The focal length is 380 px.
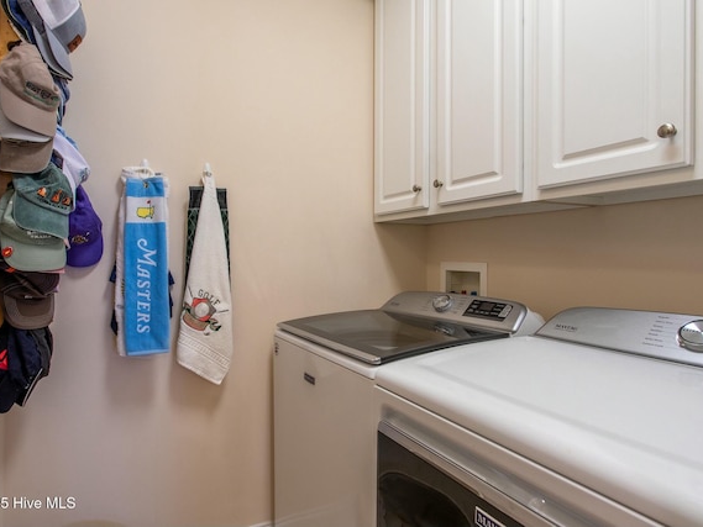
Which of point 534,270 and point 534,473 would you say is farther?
point 534,270

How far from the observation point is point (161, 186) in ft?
4.28

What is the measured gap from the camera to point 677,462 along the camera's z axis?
1.43ft

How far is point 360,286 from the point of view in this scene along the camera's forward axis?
5.70 feet

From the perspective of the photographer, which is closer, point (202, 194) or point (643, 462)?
point (643, 462)

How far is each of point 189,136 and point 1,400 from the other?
38.9 inches

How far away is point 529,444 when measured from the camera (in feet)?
1.76

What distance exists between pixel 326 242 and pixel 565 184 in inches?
37.8

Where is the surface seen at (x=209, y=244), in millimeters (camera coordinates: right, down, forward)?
(-519, -68, 1382)

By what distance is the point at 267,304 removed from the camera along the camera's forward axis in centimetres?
155

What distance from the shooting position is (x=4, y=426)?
1207 millimetres

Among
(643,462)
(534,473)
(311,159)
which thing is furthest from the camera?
(311,159)

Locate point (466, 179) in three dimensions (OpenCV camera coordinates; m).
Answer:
(0.38, -0.28, 1.25)

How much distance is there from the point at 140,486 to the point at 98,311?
655 millimetres

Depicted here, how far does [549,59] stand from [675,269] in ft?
2.22

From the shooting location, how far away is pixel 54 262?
3.47 feet

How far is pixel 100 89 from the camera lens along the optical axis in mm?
1295

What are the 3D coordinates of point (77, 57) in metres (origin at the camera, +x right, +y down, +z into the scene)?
(-0.92, -0.69, 1.27)

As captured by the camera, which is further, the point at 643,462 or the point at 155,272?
the point at 155,272

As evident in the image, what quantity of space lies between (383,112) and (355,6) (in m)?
0.51

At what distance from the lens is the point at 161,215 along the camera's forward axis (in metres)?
1.29

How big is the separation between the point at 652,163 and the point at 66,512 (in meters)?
1.99

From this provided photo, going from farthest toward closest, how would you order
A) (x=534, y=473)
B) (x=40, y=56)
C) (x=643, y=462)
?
(x=40, y=56), (x=534, y=473), (x=643, y=462)
